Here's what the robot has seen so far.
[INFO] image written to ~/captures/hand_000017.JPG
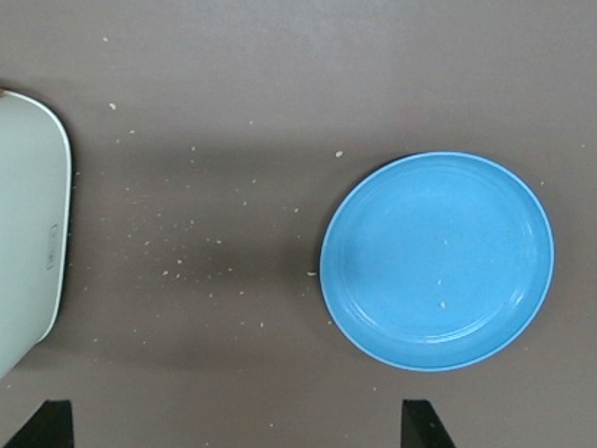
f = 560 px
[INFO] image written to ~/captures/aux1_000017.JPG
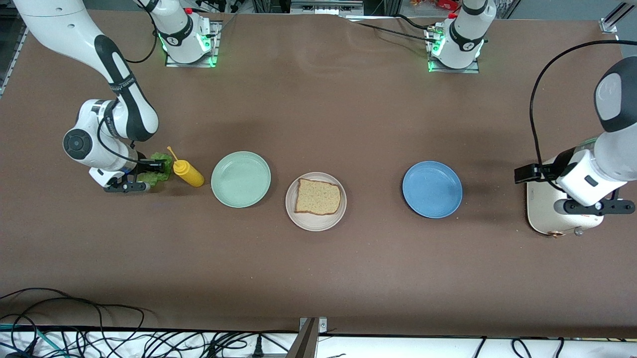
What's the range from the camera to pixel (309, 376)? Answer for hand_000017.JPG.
53.5 centimetres
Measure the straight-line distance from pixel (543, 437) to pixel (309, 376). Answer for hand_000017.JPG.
23.7 centimetres
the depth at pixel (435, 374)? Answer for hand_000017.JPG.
53.6 centimetres
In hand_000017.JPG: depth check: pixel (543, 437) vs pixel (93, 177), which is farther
pixel (543, 437)
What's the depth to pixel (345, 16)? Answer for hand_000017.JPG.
44.5 centimetres
